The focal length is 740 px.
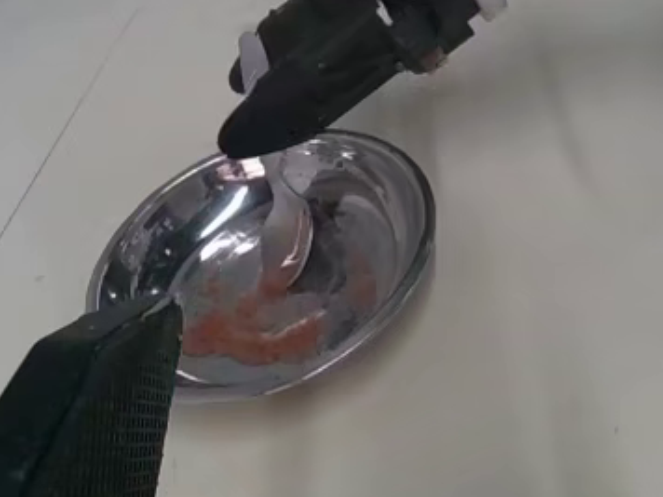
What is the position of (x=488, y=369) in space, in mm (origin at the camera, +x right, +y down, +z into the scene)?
(52, 40, 242)

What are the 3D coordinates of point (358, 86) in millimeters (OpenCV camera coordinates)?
(10, -58, 268)

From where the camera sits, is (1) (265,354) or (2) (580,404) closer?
(2) (580,404)

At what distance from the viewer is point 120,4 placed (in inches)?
23.46

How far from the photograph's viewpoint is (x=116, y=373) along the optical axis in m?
0.08

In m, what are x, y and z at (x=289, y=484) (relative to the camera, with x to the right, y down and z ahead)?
(-0.013, 0.075, 0.235)

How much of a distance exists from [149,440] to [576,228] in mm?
218

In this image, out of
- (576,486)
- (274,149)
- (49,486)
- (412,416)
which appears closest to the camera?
(49,486)

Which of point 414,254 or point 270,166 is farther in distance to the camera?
point 270,166

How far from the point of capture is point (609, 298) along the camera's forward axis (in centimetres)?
24.7

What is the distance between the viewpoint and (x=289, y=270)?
29.9 centimetres

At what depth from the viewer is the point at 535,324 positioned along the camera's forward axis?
0.25 m

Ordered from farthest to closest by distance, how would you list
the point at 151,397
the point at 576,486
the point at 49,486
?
the point at 576,486 → the point at 151,397 → the point at 49,486

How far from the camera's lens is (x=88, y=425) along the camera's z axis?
7.1 centimetres

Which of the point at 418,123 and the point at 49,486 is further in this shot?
the point at 418,123

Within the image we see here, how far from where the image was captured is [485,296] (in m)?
0.26

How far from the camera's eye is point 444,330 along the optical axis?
0.26 meters

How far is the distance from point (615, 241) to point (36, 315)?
24.7 centimetres

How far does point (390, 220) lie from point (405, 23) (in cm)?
7.6

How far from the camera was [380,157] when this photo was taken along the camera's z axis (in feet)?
0.98

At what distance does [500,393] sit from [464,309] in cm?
3.8

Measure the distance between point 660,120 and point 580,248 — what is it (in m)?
0.08

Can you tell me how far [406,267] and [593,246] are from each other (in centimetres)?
6.9
